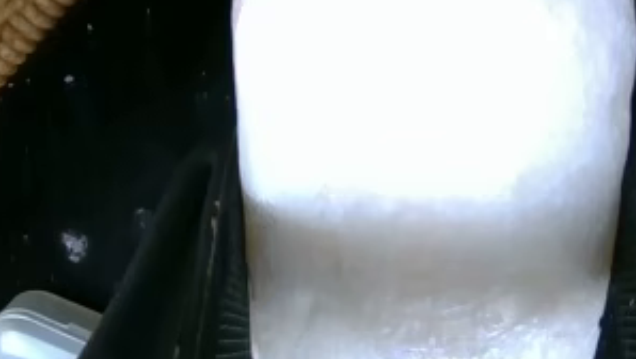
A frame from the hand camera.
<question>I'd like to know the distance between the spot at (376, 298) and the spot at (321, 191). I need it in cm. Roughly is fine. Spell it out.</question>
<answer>Two centimetres</answer>
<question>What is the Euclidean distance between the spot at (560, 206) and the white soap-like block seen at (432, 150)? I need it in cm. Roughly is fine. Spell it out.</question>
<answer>Two centimetres</answer>
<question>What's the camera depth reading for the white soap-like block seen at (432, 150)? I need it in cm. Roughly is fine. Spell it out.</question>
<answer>Ten centimetres</answer>
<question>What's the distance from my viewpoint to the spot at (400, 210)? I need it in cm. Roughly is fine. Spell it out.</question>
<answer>Eleven centimetres</answer>
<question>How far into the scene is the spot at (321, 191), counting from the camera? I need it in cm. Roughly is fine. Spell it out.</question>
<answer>Eleven centimetres</answer>
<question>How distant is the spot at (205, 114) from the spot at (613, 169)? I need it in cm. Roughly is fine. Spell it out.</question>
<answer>Seven centimetres</answer>
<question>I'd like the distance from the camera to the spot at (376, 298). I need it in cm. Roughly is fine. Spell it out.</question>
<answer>Eleven centimetres</answer>
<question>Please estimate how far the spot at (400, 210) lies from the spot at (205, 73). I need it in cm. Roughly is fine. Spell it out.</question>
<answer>Four centimetres</answer>
